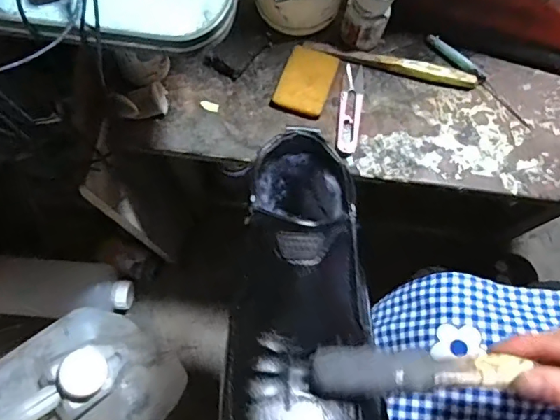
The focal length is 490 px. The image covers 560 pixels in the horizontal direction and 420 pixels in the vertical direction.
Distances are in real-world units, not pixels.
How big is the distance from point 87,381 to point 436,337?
1.068ft

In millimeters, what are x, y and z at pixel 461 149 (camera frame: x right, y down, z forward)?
(179, -60, 482)

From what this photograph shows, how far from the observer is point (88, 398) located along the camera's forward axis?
474mm

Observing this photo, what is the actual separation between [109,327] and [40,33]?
352mm

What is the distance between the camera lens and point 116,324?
23.13 inches

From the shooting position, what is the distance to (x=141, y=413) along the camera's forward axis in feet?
1.665

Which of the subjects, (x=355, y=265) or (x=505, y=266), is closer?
(x=355, y=265)

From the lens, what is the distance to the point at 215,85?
488 millimetres

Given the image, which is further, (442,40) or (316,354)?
(442,40)

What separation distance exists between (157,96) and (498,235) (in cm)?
57.6

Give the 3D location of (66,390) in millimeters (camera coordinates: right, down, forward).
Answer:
(-201, 169, 462)

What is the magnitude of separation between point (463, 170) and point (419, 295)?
0.139m

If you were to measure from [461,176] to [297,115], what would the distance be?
0.559 ft

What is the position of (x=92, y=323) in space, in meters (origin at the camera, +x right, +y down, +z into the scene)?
(-0.202, 0.122, 0.528)

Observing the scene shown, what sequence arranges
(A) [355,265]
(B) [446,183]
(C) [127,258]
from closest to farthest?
(A) [355,265] < (B) [446,183] < (C) [127,258]

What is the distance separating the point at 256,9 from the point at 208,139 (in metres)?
0.154

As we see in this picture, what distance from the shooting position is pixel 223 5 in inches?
11.61

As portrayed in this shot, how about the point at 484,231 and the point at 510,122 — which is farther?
the point at 484,231

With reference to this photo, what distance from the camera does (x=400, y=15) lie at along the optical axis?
49.8 centimetres

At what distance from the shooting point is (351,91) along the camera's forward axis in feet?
1.618

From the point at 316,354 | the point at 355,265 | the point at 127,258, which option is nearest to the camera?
the point at 316,354

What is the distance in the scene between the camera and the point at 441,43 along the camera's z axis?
0.507 m

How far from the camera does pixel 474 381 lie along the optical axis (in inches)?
11.23
